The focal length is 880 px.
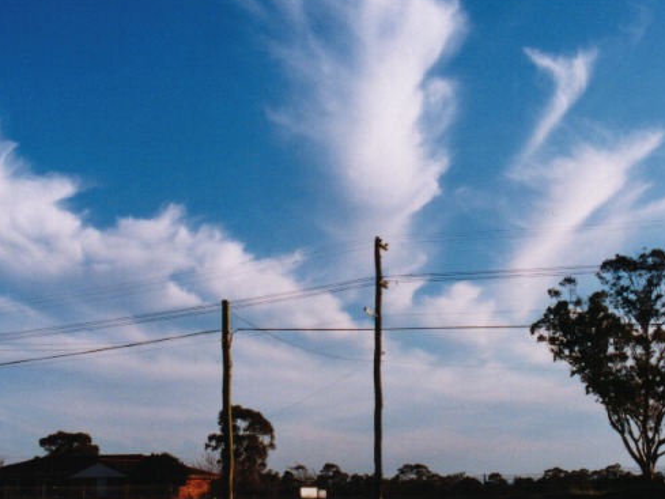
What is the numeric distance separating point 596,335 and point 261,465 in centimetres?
3775

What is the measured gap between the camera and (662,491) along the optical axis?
42.8 meters

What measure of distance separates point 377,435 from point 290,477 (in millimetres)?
32200

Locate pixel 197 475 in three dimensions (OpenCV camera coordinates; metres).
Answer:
(-10.85, 18.19, 70.45)

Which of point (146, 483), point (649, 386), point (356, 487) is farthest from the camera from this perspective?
point (146, 483)

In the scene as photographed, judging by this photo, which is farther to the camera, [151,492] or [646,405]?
[151,492]

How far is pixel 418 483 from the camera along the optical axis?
197 ft

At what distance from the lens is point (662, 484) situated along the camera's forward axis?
145 ft

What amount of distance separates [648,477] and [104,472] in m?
44.4

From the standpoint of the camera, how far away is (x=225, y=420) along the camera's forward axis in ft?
101

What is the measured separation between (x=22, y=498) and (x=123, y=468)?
15.4 metres

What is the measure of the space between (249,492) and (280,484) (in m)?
3.92

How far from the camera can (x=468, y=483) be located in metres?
54.5

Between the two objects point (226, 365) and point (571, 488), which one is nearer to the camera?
point (226, 365)

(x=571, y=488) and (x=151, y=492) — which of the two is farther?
(x=151, y=492)

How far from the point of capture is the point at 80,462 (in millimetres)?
75766

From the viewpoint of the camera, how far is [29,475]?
7356cm

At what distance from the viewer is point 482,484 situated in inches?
2097

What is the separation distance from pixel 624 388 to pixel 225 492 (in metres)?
24.6

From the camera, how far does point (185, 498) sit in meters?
63.6

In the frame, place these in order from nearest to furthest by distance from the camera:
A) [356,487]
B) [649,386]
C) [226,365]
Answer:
1. [226,365]
2. [649,386]
3. [356,487]

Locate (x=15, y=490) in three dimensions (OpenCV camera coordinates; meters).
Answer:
(-22.22, 16.88, 61.24)

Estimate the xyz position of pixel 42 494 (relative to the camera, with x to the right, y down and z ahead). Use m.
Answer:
(-20.24, 17.11, 61.03)
